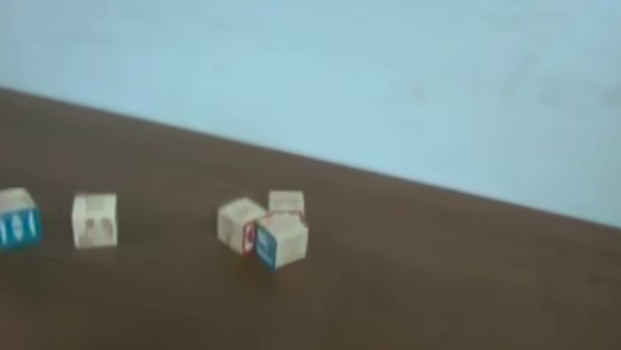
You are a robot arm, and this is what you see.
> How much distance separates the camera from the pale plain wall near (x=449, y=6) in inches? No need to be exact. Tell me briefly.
22 inches, roughly.
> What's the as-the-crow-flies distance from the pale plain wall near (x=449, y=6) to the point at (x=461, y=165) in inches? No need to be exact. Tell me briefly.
Around 6 inches.
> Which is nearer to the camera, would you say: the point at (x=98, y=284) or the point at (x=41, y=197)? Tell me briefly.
That would be the point at (x=98, y=284).
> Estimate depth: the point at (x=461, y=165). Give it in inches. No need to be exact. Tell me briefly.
The point at (x=461, y=165) sits about 25 inches away.
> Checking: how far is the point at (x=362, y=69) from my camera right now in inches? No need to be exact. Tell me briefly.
I'd estimate 24 inches.
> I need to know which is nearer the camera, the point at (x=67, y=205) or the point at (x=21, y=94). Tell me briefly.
The point at (x=67, y=205) is closest.
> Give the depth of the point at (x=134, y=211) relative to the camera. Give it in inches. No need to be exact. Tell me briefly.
22 inches.
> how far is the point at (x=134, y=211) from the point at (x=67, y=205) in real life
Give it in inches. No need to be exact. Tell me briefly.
I'd say 2 inches.
